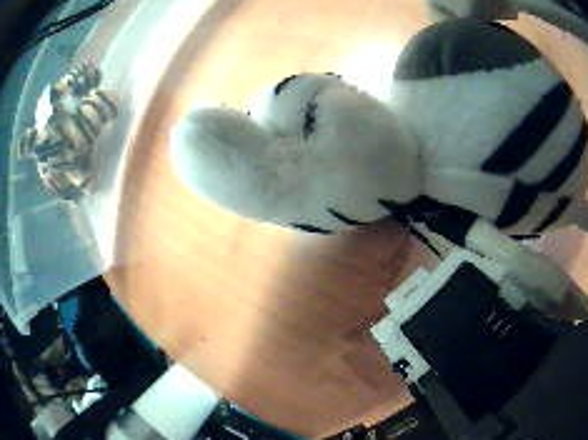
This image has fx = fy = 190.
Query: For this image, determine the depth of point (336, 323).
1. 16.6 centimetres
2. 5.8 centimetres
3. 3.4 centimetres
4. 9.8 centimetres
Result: 4
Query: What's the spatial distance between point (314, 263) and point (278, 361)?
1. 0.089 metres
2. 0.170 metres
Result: 1
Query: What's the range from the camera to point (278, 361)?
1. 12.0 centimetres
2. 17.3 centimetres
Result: 1
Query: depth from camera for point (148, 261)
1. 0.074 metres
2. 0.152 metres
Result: 2
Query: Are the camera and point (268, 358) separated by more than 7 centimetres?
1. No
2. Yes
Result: 2
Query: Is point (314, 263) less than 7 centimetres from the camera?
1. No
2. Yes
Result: 1
